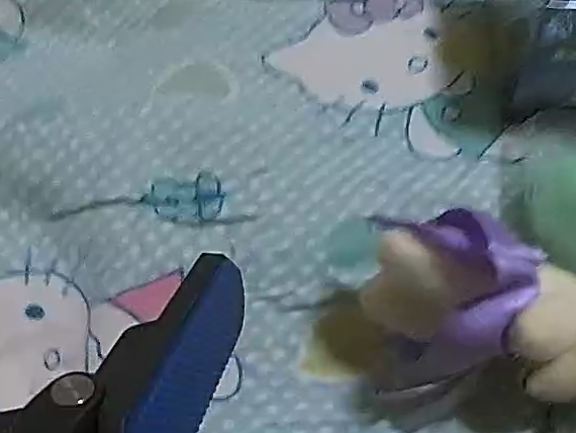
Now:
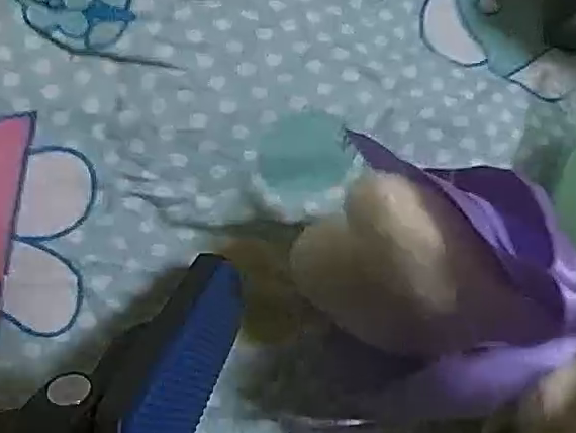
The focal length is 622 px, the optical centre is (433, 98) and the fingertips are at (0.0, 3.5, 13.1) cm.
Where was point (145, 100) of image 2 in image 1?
[247, 241]
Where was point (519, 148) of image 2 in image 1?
[500, 200]
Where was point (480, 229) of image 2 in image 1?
[448, 239]
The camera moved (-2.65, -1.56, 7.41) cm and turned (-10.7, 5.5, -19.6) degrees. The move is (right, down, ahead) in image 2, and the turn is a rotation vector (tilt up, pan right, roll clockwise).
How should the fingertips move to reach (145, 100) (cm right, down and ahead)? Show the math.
Match in image 1: (247, 241)
Lens distortion: too large to triangulate
Depth by eye ≈ 12.1 cm
Right of the camera ≈ -6.1 cm
Down from the camera ≈ 0.0 cm
Offset = (right, down, depth) - fingertips = (-6.1, 0.0, 12.1) - (0.0, 3.5, 13.1) = (-6.1, -3.5, -1.0) cm
Between the fingers? no
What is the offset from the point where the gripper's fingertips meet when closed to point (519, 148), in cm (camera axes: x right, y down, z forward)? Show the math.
Match in image 1: (500, 200)
Lens distortion: small
Without the rotation = (500, 200) rotated by (10.7, -5.5, 19.6) degrees = (423, 91)
Disparity in x = 423 - 519 = -96 px
Pixels from centre = 423 - 433 = -10 px
Depth = (focal length × move right - pixels from centre × move ahead) / disparity = (622 × (-2.65) - (-10) × 7.41) / (-96) = (-1648.3 - (-74.1)) / (-96) = -1574.2 / (-96) = 16.4 cm
Right of the camera = (x - centre x) × depth / focal length = (519 - 433) × 16.4 / 622 = 2.3 cm
Down from the camera = (y - centre y) × depth / focal length = (148 - 98) × 16.4 / 622 = 1.3 cm
Offset = (right, down, depth) - fingertips = (2.3, 1.3, 16.4) - (0.0, 3.5, 13.1) = (2.3, -2.2, 3.3) cm
Between the fingers? no
